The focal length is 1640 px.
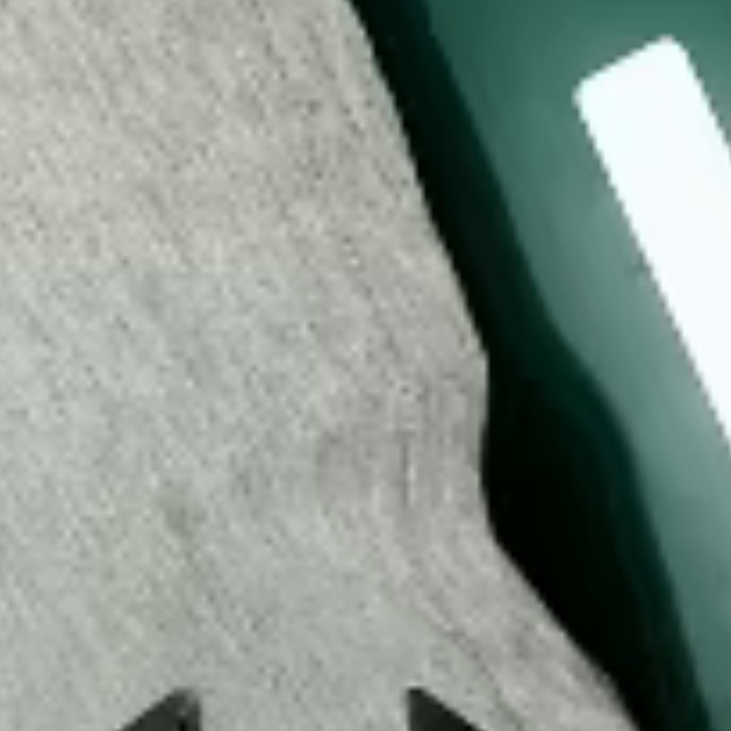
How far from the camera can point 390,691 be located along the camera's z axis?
0.893ft

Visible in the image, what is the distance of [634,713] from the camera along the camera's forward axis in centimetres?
24.5

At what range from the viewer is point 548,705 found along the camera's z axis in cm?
25.0

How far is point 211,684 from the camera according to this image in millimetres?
294
